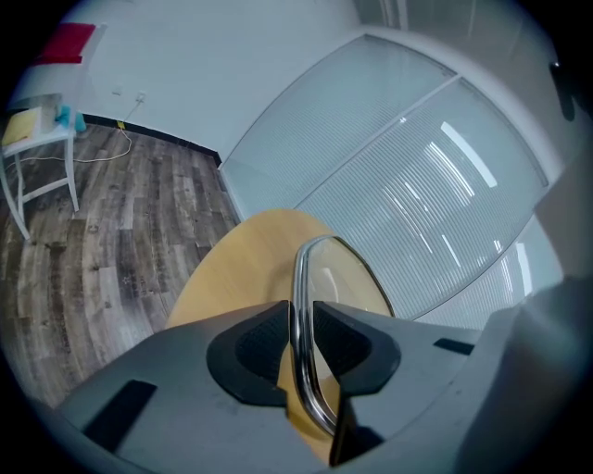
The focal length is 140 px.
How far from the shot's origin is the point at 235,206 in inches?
50.78

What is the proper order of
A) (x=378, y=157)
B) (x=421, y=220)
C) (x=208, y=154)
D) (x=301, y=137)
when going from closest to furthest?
(x=421, y=220), (x=378, y=157), (x=301, y=137), (x=208, y=154)

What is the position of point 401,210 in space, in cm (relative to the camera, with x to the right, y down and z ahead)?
(59.1, -14.7, 69.8)

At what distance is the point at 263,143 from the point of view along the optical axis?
44.79 inches

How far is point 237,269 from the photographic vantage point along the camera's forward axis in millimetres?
137

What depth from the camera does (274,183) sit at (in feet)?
3.553

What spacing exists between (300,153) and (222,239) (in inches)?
41.23

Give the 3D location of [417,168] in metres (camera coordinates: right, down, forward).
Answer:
(0.699, -0.404, 0.634)

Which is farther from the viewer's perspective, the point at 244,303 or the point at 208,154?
the point at 208,154

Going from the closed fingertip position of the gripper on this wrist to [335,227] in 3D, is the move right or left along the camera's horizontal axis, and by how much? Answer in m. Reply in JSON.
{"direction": "right", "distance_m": 0.225}

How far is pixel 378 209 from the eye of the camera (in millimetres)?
758

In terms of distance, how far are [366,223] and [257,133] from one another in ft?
4.317

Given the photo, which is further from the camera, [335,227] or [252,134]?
[252,134]

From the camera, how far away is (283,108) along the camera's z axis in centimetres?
103.6

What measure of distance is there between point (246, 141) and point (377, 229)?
1.484m

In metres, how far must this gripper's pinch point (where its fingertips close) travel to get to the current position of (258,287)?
0.063

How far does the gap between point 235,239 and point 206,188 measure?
1324 millimetres

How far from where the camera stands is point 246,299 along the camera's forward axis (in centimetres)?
12.4

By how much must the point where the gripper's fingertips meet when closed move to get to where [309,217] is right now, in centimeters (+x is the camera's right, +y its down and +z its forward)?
(2.3, -11.5, 34.2)

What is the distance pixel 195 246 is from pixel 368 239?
3.550ft

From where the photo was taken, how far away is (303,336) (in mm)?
88

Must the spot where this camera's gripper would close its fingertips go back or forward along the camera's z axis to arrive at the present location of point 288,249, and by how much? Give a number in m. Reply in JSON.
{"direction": "forward", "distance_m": 0.127}

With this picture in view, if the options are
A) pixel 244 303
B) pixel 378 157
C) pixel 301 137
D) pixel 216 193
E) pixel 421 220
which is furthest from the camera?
pixel 216 193

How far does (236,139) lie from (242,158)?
1.086ft

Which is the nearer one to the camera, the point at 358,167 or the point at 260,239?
the point at 260,239

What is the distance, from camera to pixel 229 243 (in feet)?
0.487

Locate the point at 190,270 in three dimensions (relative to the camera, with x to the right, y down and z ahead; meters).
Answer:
(-0.623, 0.200, 0.667)
